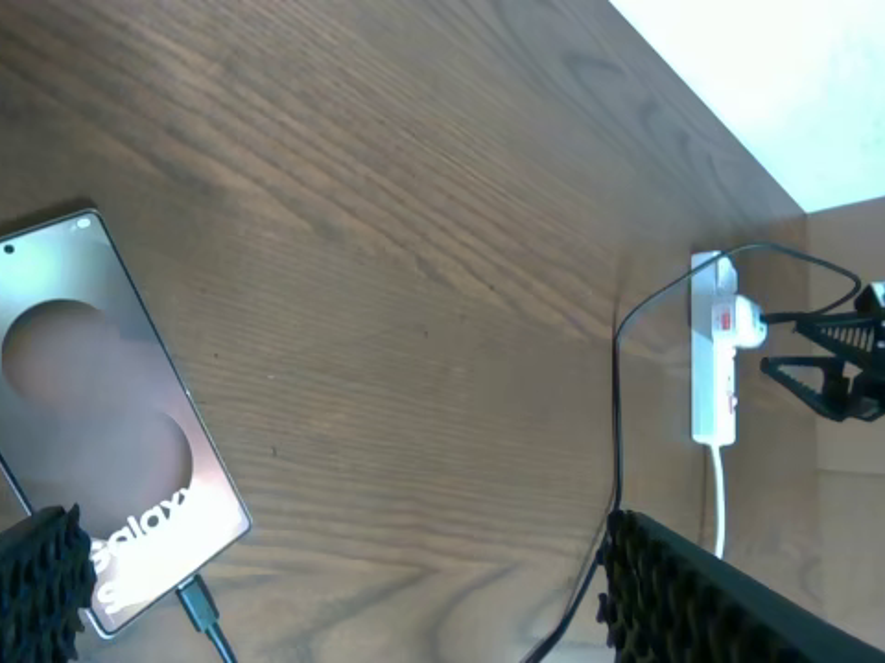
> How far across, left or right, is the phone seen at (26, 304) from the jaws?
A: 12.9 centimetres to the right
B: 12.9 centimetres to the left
B
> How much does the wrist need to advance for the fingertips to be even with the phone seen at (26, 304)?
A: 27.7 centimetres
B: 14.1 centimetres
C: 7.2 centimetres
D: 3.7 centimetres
B
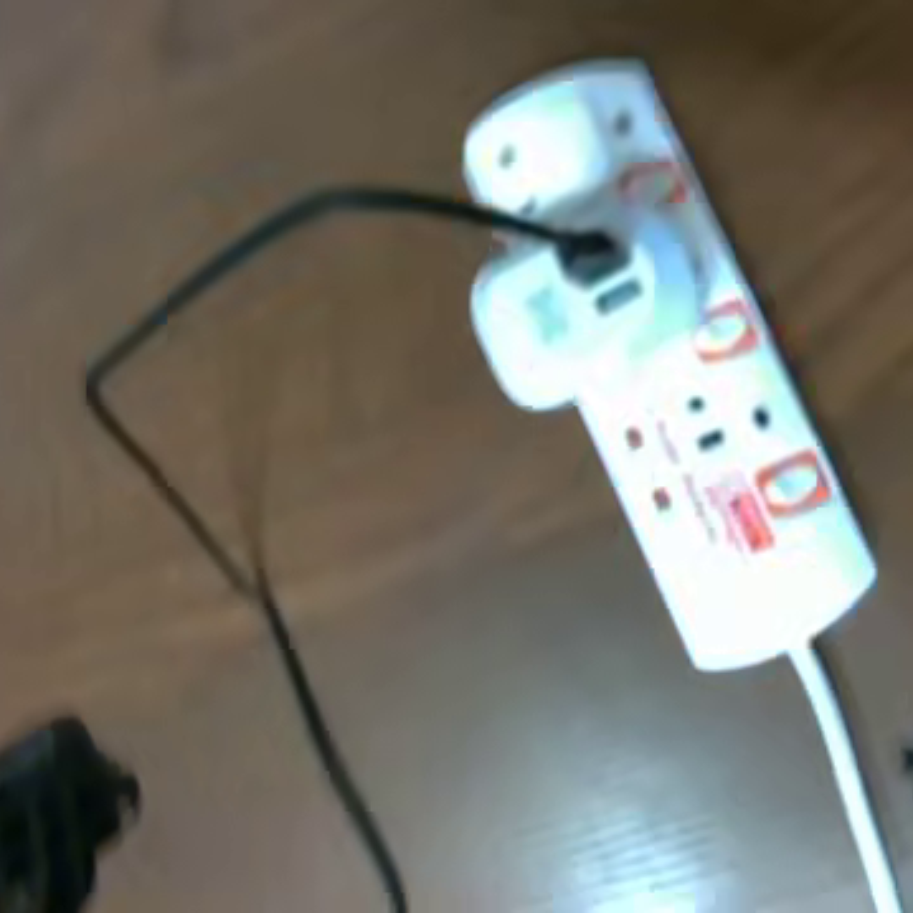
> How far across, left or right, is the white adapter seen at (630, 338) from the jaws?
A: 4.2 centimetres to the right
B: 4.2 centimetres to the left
A
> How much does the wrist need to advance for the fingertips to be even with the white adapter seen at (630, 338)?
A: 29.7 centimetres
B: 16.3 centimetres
B
